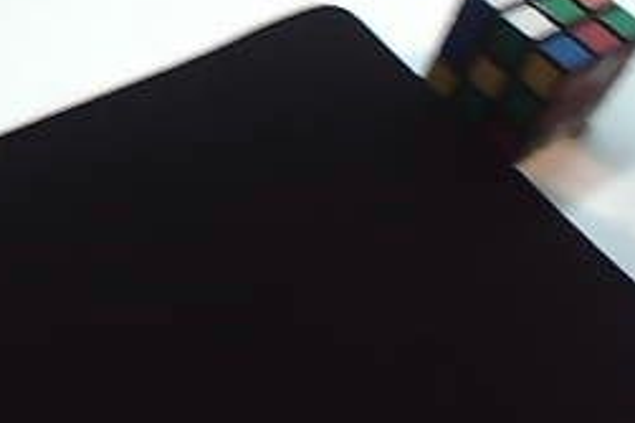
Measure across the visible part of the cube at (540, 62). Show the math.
True span ≈ 7.5 cm
Edge pixels: (463, 0), (596, 106)
Span in pixels = sqrt((596 - 463)^2 + (106 - 0)^2) = 170 px
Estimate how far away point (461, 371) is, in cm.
40.4
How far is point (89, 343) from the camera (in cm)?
38.3
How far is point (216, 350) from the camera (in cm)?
39.1
